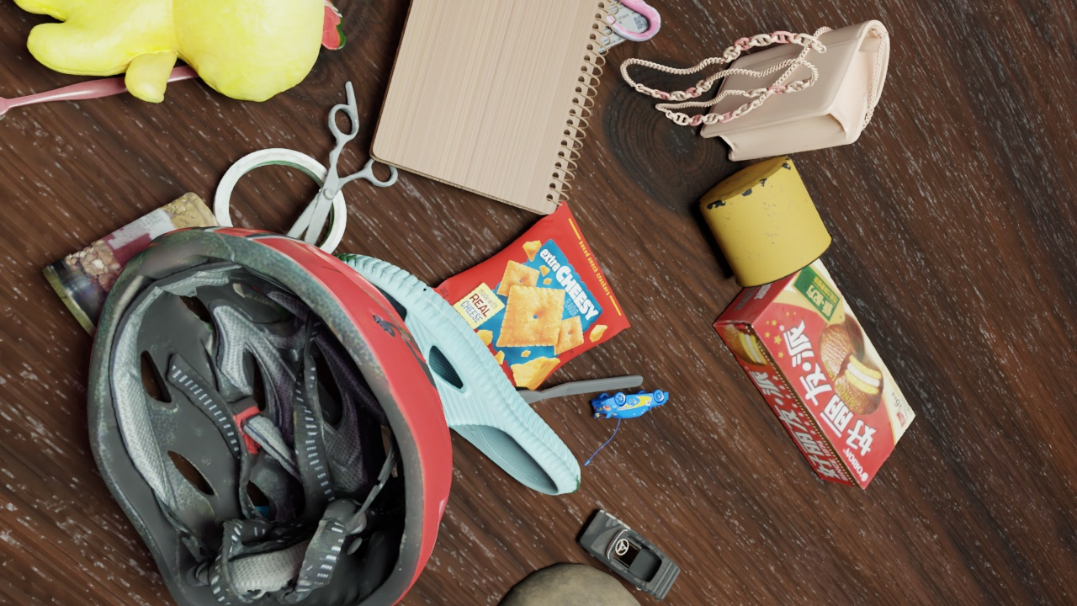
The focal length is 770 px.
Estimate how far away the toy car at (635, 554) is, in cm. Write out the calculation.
Opposite edges: (586, 524), (672, 585)
Physical size parallel to the image plane: about 9.5 cm
Size in pixels = sqrt((672 - 586)^2 + (585 - 524)^2) = 105 px
Distance from the camera = focal length * physical size / size in pixels = 770 * 9.5 / 105 = 69.7 cm
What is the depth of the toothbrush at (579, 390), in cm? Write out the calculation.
Opposite edges: (522, 397), (642, 377)
Physical size parallel to the image plane: about 10.9 cm
Size in pixels = sqrt((642 - 522)^2 + (397 - 377)^2) = 122 px
Distance from the camera = focal length * physical size / size in pixels = 770 * 10.9 / 122 = 68.8 cm
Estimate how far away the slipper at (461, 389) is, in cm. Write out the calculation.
Opposite edges: (361, 254), (554, 495)
Physical size parallel to the image plane: about 23.8 cm
Size in pixels = sqrt((554 - 361)^2 + (495 - 254)^2) = 309 px
Distance from the camera = focal length * physical size / size in pixels = 770 * 23.8 / 309 = 59.3 cm
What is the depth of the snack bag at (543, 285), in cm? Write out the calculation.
Opposite edges: (479, 339), (597, 263)
Physical size parallel to the image plane: about 12.1 cm
Size in pixels = sqrt((597 - 479)^2 + (339 - 263)^2) = 140 px
Distance from the camera = focal length * physical size / size in pixels = 770 * 12.1 / 140 = 66.5 cm
